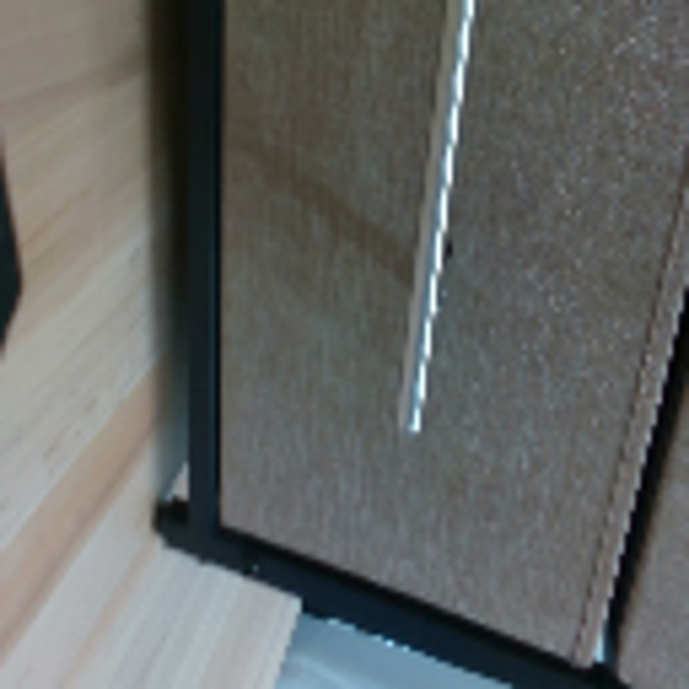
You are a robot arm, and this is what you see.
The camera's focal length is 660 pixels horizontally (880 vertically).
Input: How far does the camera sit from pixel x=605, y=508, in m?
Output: About 0.297 meters from the camera.
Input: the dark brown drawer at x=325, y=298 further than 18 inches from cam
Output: No
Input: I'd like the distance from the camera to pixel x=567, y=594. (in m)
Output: Depth: 0.314 meters.
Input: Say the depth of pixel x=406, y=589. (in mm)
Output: It's 334 millimeters away.
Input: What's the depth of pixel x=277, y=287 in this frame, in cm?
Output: That's 30.7 centimeters.
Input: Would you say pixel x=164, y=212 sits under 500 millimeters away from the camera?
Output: Yes
